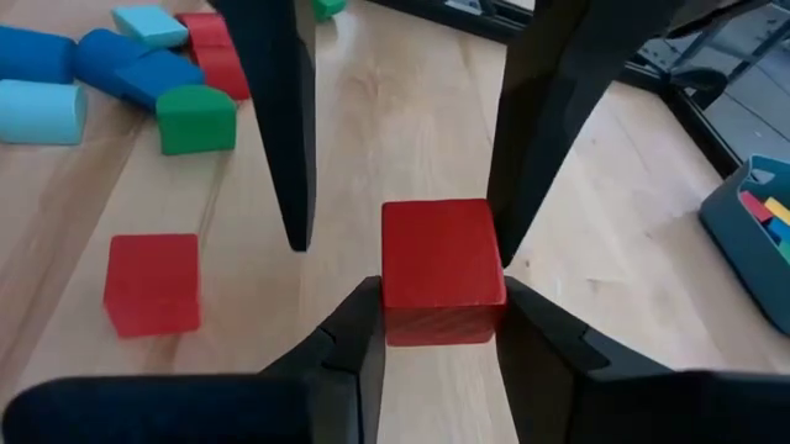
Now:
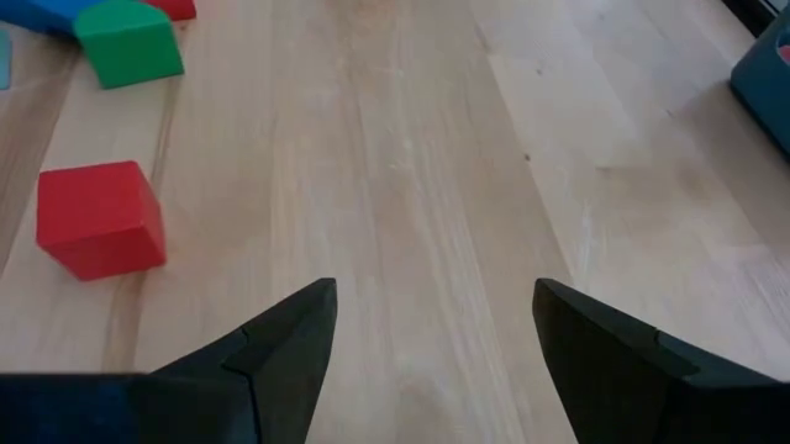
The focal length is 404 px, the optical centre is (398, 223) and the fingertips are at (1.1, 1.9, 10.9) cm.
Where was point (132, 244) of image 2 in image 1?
[179, 312]
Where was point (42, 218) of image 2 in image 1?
[111, 278]
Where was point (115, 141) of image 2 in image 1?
[166, 206]
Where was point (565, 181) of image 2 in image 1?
[559, 290]
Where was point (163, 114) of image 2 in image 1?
[211, 185]
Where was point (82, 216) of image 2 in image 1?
[145, 281]
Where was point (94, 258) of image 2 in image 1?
[143, 320]
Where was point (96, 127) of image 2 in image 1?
[152, 190]
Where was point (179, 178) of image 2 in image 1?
[220, 249]
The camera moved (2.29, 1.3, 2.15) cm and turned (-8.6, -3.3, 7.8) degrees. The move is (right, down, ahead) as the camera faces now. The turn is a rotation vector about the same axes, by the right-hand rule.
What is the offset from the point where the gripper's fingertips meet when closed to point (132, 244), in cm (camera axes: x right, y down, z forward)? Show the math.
Match in image 1: (179, 312)
Lens distortion: small
Without the rotation = (179, 312) rotated by (8.6, 3.3, -7.8) degrees = (223, 274)
Disparity in x = 223 - 132 = 91 px
Pixels from centre = 223 - 398 = -175 px
Depth = (focal length · move right - pixels from centre · move ahead) / disparity = (404 · 2.29 - (-175) · 2.15) / 91 = (925.16 - (-376.25)) / 91 = 1301.41 / 91 = 14.3 cm
Right of the camera ≈ -9.6 cm
Down from the camera ≈ 0.8 cm
From the fingertips = (right, down, depth) - fingertips = (-9.6, 0.8, 14.3) - (1.1, 1.9, 10.9) = (-10.7, -1.1, 3.4) cm
If I closed now, would that point be between the fingertips? no
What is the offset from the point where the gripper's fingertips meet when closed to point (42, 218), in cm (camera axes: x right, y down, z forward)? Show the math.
Match in image 1: (111, 278)
Lens distortion: small
Without the rotation = (111, 278) rotated by (8.6, 3.3, -7.8) degrees = (154, 251)
Disparity in x = 154 - 42 = 112 px
Pixels from centre = 154 - 398 = -244 px
Depth = (focal length · move right - pixels from centre · move ahead) / disparity = (404 · 2.29 - (-244) · 2.15) / 112 = (925.16 - (-524.6)) / 112 = 1449.76 / 112 = 12.9 cm
Right of the camera = (x - centre x) · depth / focal length = (42 - 398) · 12.9 / 404 = -11.4 cm
Down from the camera = (y - centre y) · depth / focal length = (218 - 223) · 12.9 / 404 = -0.2 cm
From the fingertips = (right, down, depth) - fingertips = (-11.4, -0.2, 12.9) - (1.1, 1.9, 10.9) = (-12.5, -2.1, 2.0) cm
If I closed now, would that point be between the fingertips? no
